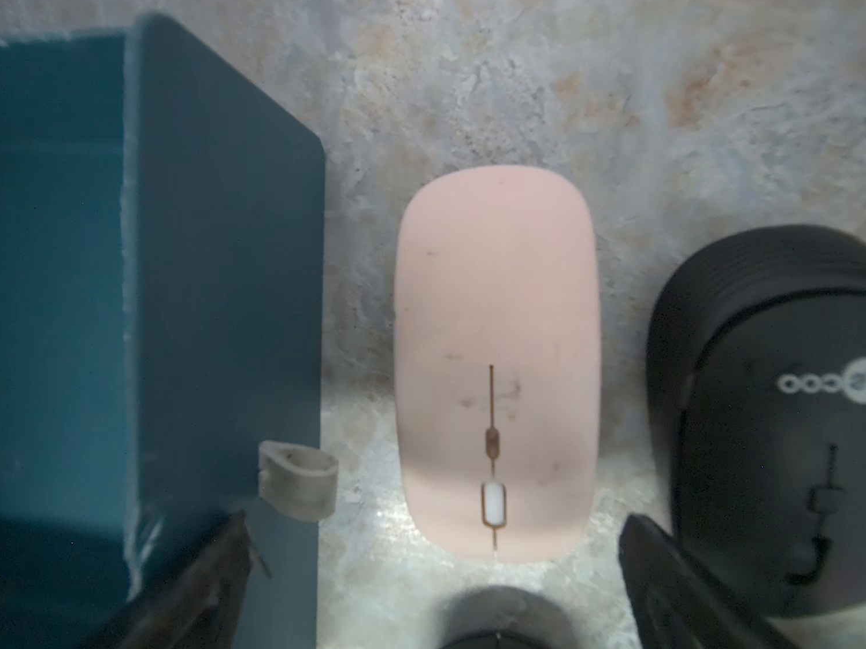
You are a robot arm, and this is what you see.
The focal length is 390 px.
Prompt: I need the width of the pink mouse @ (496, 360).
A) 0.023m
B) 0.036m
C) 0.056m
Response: C) 0.056m

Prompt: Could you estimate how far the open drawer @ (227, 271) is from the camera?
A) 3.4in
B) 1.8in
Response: A) 3.4in

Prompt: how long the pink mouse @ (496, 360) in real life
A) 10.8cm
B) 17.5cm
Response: A) 10.8cm

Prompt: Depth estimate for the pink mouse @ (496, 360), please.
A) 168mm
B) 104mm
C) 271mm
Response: B) 104mm

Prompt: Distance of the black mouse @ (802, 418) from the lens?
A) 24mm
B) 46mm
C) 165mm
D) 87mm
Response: D) 87mm

